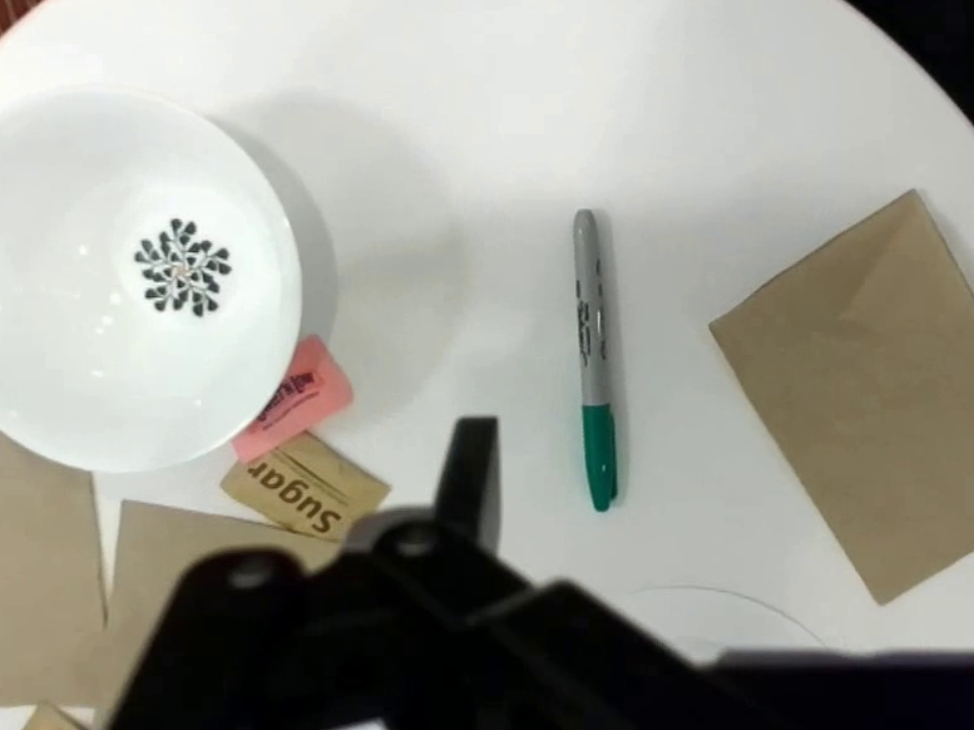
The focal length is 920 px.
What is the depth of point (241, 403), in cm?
37.1
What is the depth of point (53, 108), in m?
0.343
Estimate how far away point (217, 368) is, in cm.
40.9
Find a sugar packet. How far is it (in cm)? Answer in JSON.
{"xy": [303, 488], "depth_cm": 42.5}
